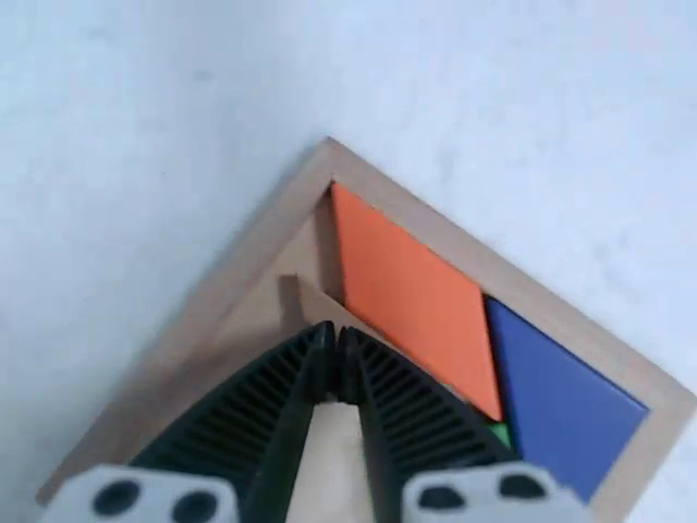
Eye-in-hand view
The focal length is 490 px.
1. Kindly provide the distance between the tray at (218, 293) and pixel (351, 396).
Just about 4.5 centimeters.
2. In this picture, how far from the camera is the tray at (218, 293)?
About 13.0 centimeters.
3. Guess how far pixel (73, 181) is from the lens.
Pixel (73, 181) sits about 13.7 centimeters away.
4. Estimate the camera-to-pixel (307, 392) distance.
About 10.9 centimeters.
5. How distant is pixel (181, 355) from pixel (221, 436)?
It's about 4.7 centimeters.
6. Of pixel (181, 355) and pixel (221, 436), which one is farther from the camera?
It would be pixel (181, 355).
